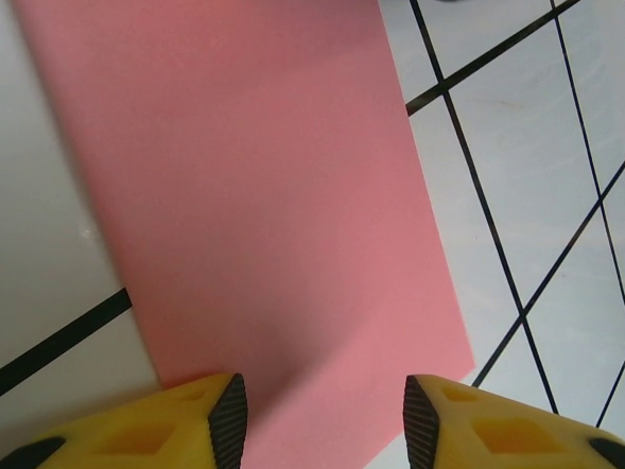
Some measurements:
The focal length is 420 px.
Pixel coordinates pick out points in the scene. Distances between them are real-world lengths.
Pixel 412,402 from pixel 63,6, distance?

10.2 cm

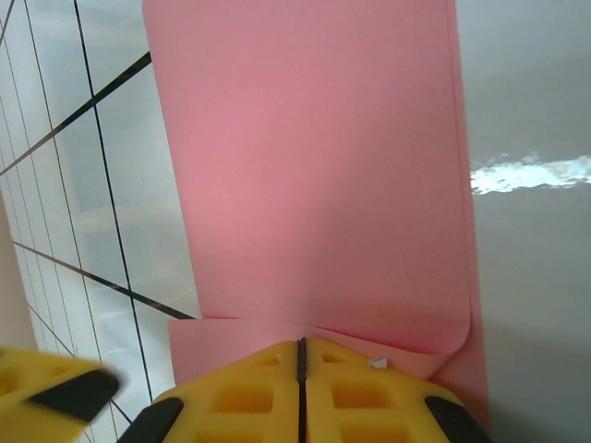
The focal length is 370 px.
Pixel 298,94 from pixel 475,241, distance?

4.8 cm

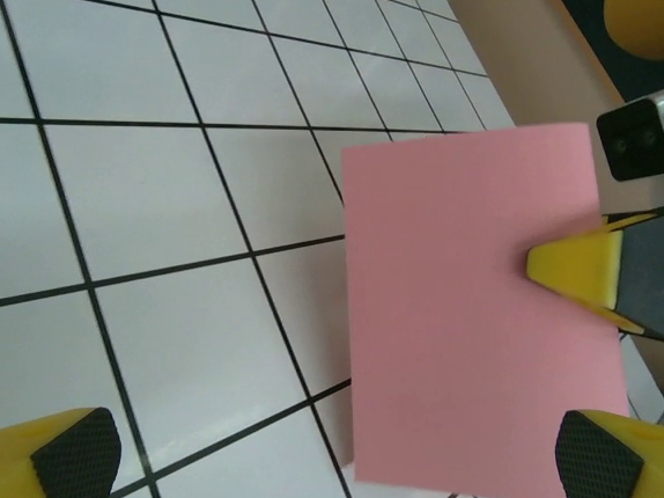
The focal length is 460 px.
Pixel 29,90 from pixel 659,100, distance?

33.6 cm

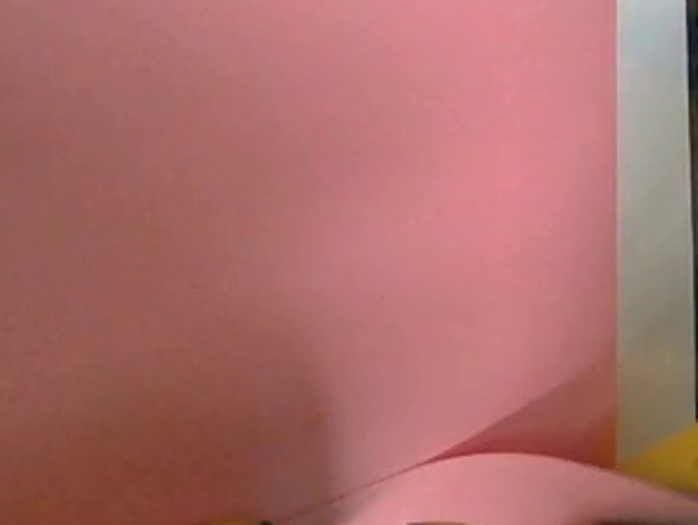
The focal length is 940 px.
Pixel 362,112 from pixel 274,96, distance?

1.1 cm

